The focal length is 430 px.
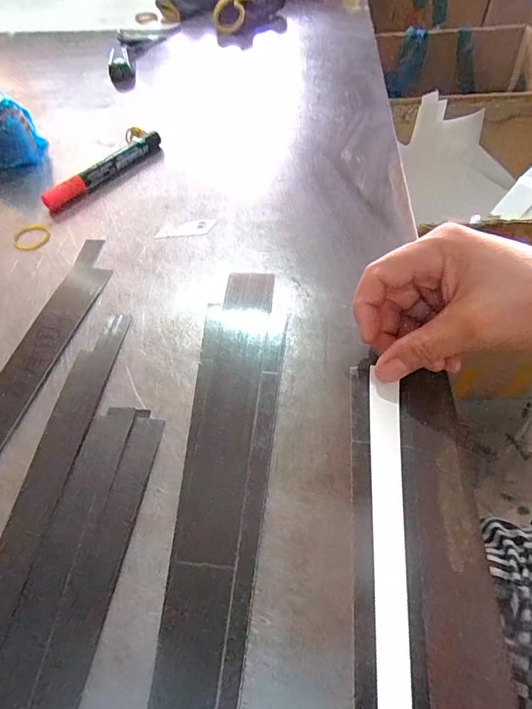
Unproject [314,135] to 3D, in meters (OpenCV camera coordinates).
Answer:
(0.051, -0.230, 0.449)

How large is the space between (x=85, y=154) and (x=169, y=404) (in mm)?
340

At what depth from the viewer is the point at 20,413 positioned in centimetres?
25.7

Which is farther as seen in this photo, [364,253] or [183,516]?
[364,253]

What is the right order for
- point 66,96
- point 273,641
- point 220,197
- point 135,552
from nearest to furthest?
point 273,641 → point 135,552 → point 220,197 → point 66,96

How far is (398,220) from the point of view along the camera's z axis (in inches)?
14.17

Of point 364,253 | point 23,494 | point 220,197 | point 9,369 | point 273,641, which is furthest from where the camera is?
point 220,197

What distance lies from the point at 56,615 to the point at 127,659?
40mm

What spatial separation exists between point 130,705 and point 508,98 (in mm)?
1288

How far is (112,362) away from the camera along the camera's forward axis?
0.276 meters

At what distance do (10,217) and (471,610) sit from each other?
0.438 metres

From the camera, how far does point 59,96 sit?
0.547m

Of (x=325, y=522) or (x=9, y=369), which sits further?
(x=9, y=369)

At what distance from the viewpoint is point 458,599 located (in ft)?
0.615

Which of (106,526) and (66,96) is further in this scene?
(66,96)

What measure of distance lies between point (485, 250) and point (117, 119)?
448mm

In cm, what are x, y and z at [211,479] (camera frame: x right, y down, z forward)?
(-2.8, 6.6, 22.4)

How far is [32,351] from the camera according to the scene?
0.284m

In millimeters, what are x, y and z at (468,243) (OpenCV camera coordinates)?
(103, -56, 217)

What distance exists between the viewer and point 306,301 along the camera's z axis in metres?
0.301

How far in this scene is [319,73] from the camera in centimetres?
55.3

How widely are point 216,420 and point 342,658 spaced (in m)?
0.127

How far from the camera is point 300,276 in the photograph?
31.5 cm
